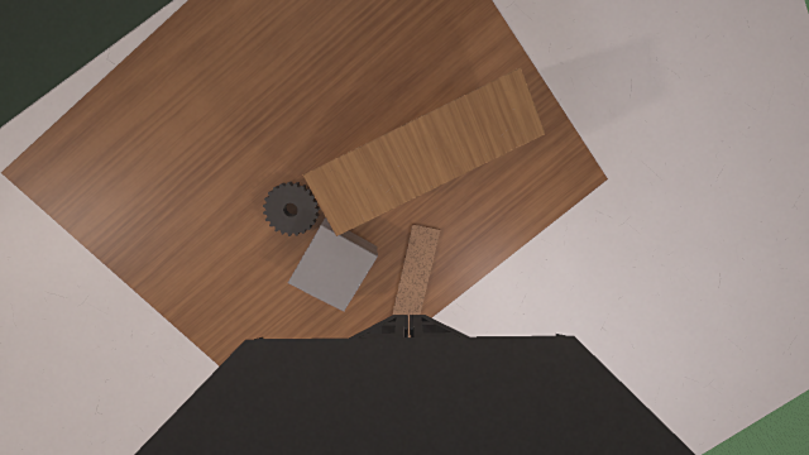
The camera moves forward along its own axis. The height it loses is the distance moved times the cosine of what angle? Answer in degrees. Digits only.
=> 14
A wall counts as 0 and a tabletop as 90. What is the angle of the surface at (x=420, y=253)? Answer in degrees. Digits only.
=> 90
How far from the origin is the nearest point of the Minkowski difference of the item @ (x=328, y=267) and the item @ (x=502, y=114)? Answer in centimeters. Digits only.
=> 1.6
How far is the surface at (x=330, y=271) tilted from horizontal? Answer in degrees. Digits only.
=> 0
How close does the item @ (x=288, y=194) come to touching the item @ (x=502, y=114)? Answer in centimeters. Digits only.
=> 1.9
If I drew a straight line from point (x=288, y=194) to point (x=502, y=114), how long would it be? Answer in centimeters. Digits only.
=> 22.5
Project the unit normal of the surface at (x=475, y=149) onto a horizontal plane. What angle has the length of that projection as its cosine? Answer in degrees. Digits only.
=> 90
